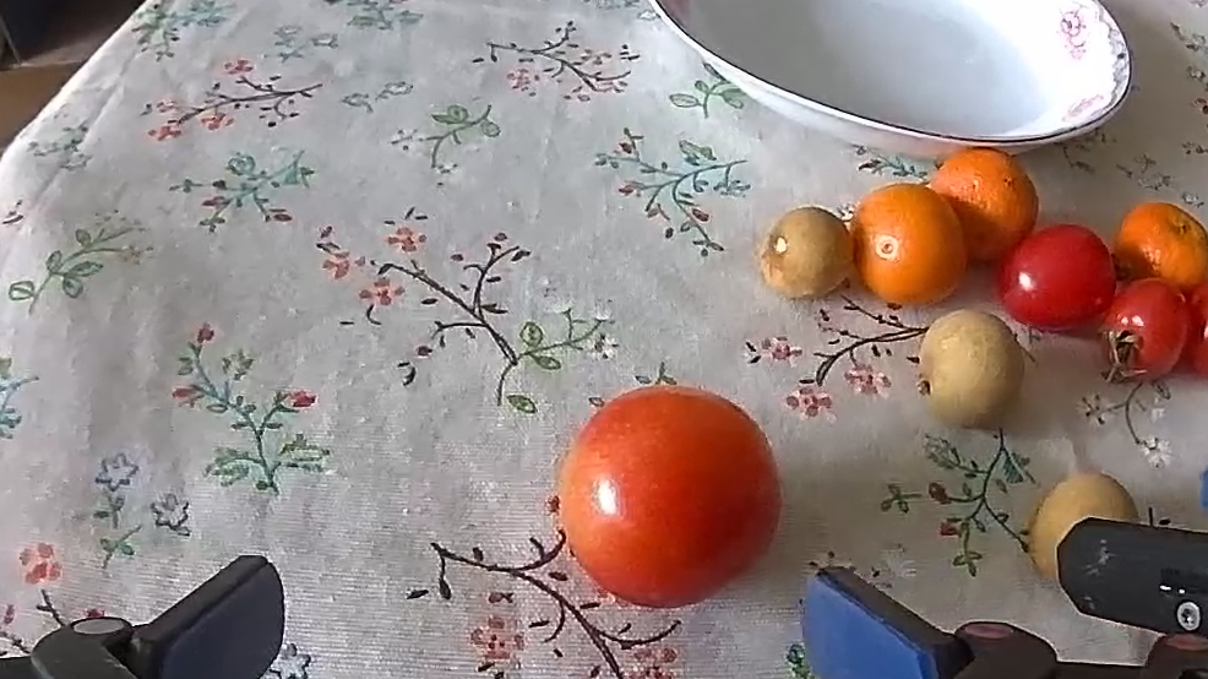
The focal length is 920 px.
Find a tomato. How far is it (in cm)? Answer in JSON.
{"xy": [669, 488], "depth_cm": 16.5}
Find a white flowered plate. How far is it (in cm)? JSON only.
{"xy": [907, 28], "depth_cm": 32.5}
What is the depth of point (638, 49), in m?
0.324
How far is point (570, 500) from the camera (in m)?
0.176
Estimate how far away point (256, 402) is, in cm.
21.9
